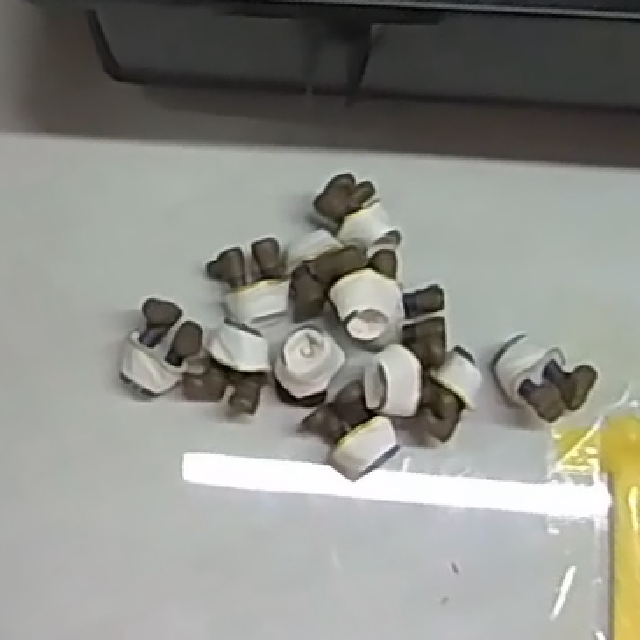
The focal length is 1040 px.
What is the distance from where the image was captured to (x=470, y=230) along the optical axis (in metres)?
0.383

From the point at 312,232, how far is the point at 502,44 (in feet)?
0.309

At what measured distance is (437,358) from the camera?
35.0cm

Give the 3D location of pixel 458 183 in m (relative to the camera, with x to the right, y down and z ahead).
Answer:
(0.049, -0.049, 0.382)

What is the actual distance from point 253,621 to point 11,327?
132 millimetres

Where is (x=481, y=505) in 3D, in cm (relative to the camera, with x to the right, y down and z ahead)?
(5.5, 6.4, 36.4)

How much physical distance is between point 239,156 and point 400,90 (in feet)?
0.211

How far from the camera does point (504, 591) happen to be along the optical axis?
1.168 feet

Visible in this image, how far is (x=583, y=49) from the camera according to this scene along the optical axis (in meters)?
0.375

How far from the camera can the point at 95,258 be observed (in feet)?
1.209

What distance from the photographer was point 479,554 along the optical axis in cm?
35.9

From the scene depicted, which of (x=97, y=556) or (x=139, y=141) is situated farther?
(x=139, y=141)

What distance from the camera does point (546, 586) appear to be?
0.357 meters

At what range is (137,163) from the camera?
380 millimetres

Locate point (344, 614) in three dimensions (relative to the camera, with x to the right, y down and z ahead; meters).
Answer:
(0.008, 0.100, 0.352)

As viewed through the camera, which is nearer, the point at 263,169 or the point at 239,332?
the point at 239,332

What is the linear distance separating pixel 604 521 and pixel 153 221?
188mm

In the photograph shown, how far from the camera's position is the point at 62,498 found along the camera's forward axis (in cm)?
35.0

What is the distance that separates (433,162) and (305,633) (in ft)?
0.568
